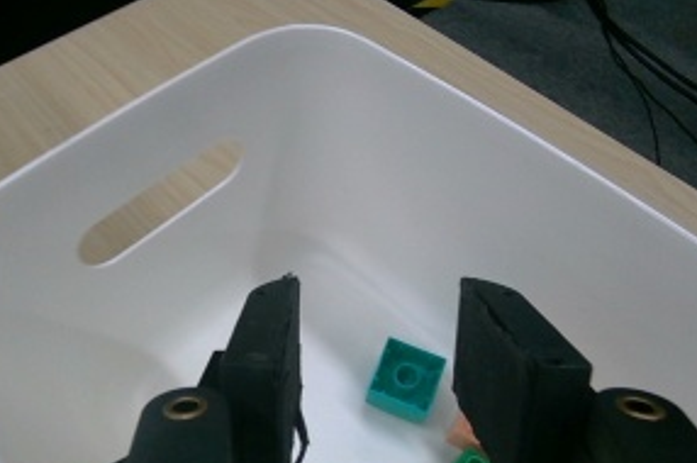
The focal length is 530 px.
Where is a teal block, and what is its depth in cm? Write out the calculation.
Location: (403, 386)
Edges: (393, 414), (418, 350)
Span in pixels = √((418 − 393)² + (414 − 350)²) = 69 px
Physical span ≈ 3.5 cm
Distance from the camera = focal length × physical span / span in pixels = 530 × 3.5 / 69 = 26.9 cm
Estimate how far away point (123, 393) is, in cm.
27.0
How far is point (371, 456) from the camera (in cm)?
26.6
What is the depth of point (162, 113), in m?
0.195
